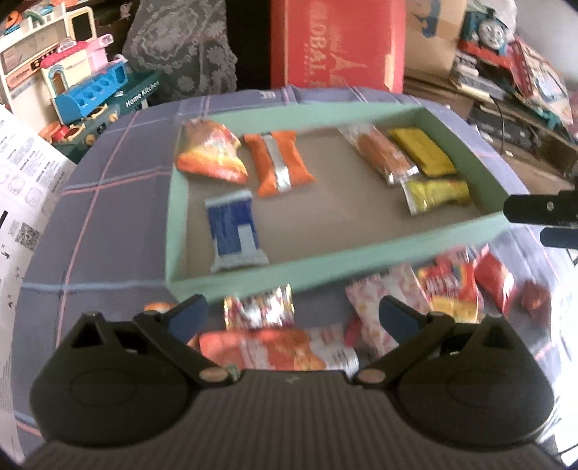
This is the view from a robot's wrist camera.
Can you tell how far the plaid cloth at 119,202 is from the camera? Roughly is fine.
294 mm
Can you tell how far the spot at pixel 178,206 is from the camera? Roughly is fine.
247 mm
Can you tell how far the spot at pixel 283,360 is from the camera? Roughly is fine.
185 mm
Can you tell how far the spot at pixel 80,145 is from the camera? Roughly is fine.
488 mm
